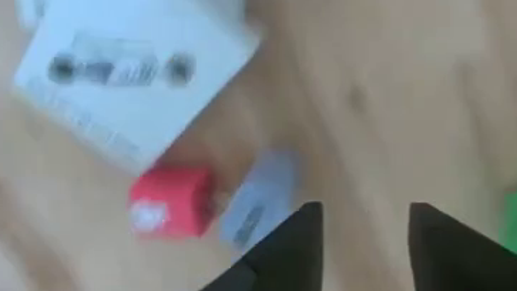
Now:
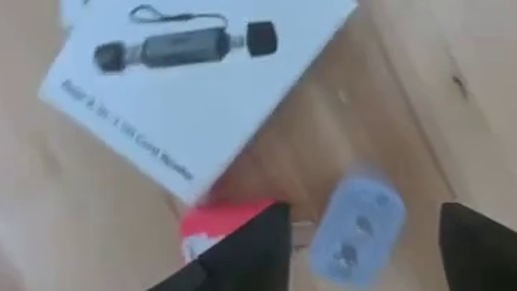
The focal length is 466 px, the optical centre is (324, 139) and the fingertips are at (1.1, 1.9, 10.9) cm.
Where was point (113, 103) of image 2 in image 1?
[69, 101]
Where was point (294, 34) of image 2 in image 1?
[206, 67]
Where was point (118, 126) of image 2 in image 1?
[76, 117]
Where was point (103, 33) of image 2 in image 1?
[54, 51]
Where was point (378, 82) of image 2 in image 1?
[289, 91]
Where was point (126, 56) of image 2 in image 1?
[73, 73]
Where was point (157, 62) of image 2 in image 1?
[97, 81]
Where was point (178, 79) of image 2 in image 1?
[118, 90]
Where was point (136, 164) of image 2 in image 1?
[93, 144]
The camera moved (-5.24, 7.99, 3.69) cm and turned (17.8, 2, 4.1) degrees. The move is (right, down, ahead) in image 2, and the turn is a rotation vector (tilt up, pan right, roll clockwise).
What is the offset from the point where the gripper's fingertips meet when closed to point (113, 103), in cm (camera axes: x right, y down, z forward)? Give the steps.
Same point in image 1: (69, 101)
Lens distortion: small
Without the rotation = (69, 101) rotated by (-17.8, -2, -4.1) degrees = (42, 269)
Disparity in y = 269 - 103 = 166 px
Pixels from centre = 269 - 139 = 130 px
Depth = (focal length * move down - pixels from centre * move ahead) / disparity = (466 * 7.99 - 130 * 3.69) / 166 = (3723.34 - 479.7) / 166 = 3243.64 / 166 = 19.5 cm
Right of the camera = (x - centre x) * depth / focal length = (113 - 324) * 19.5 / 466 = -8.8 cm
Down from the camera = (y - centre y) * depth / focal length = (103 - 139) * 19.5 / 466 = -1.5 cm
Offset = (right, down, depth) - fingertips = (-8.8, -1.5, 19.5) - (1.1, 1.9, 10.9) = (-9.9, -3.4, 8.6) cm
Between the fingers? no
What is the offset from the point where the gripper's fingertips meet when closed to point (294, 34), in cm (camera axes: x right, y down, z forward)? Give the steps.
Same point in image 1: (206, 67)
Lens distortion: small
Without the rotation = (206, 67) rotated by (-17.8, -2, -4.1) degrees = (188, 222)
Disparity in y = 222 - 34 = 188 px
Pixels from centre = 222 - 139 = 83 px
Depth = (focal length * move down - pixels from centre * move ahead) / disparity = (466 * 7.99 - 83 * 3.69) / 188 = (3723.34 - 306.27) / 188 = 3417.07 / 188 = 18.2 cm
Right of the camera = (x - centre x) * depth / focal length = (294 - 324) * 18.2 / 466 = -1.2 cm
Down from the camera = (y - centre y) * depth / focal length = (34 - 139) * 18.2 / 466 = -4.1 cm
Offset = (right, down, depth) - fingertips = (-1.2, -4.1, 18.2) - (1.1, 1.9, 10.9) = (-2.3, -6.0, 7.3) cm
Between the fingers? no
